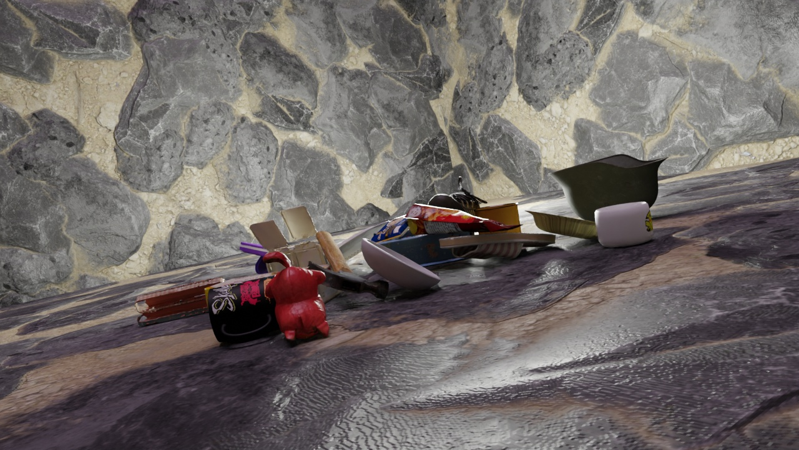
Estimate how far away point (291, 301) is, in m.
0.734
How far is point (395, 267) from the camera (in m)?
0.947
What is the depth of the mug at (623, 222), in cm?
104.2
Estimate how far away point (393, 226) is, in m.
1.271
